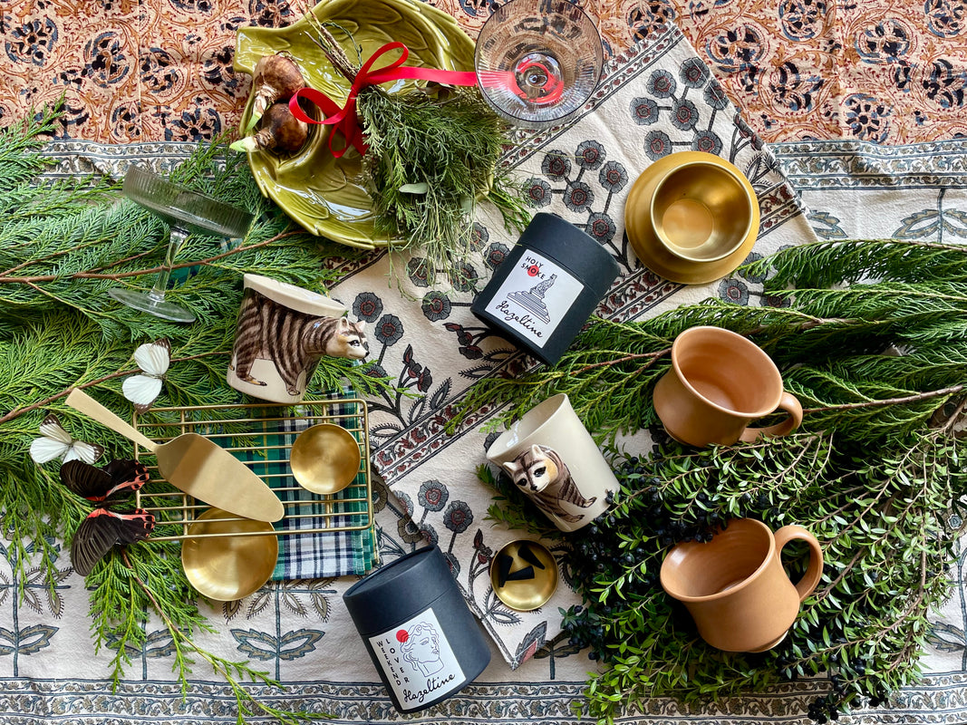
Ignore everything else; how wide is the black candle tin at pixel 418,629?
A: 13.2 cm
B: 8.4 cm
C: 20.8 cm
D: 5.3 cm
B
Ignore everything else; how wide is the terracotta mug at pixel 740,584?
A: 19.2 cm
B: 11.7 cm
B
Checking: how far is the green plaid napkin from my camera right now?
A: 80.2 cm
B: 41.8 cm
A
